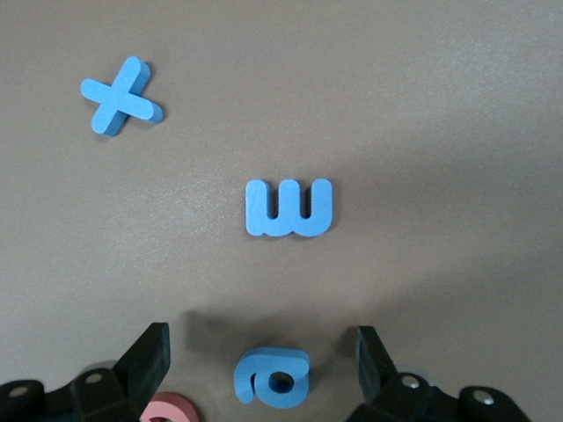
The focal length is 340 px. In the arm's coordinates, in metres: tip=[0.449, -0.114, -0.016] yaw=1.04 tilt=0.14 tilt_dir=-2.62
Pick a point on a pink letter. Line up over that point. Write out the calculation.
Pink letter: pixel (171, 410)
Going straight down, the gripper lands at: (262, 343)
Gap right in the image ≈ -0.040 m
Gap up in the image ≈ -0.027 m
Image right, in the arm's axes = (cos(yaw), sin(yaw)) = (cos(1.04), sin(1.04)) = (0.506, 0.862)
Image up, in the arm's axes = (-sin(yaw), cos(yaw)) = (-0.862, 0.506)
Move = gap right × image right + gap up × image up = -0.040 × (0.506, 0.862) + (-0.027) × (-0.862, 0.506) = (0.003, -0.048) m
New position = tip + move = (0.449, -0.114) + (0.003, -0.048) = (0.452, -0.162) m
Distance to move = √(0.003² + (-0.048)²) = 0.048 m
Already lined up (within 0.02 m)? 0.048 ≥ 0.02, so no
